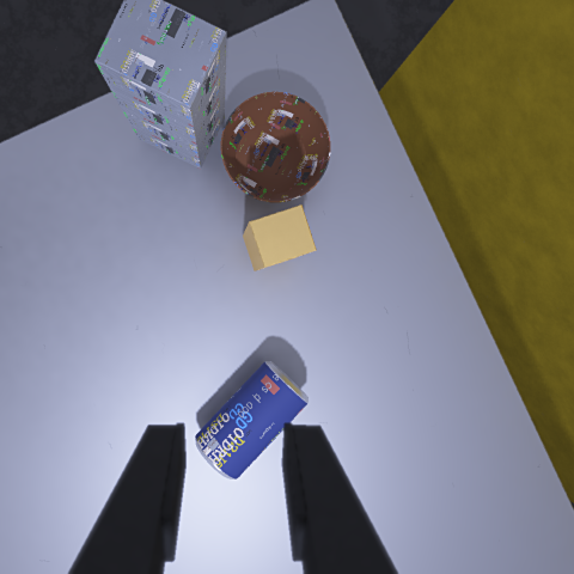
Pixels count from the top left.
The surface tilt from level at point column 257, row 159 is 0 deg.
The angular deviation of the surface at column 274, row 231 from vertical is 90 deg.
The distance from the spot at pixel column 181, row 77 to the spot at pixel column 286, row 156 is 22 cm.
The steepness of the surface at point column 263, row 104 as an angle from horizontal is 74 deg.
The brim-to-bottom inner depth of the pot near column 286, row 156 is 5 cm.
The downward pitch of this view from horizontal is 82 deg.
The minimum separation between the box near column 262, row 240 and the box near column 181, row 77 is 9 cm.
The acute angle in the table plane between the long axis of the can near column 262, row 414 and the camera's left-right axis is 46 deg.
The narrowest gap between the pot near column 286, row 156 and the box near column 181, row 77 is 1 cm.
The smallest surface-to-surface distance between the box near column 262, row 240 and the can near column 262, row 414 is 10 cm.
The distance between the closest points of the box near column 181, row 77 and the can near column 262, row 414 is 23 cm.
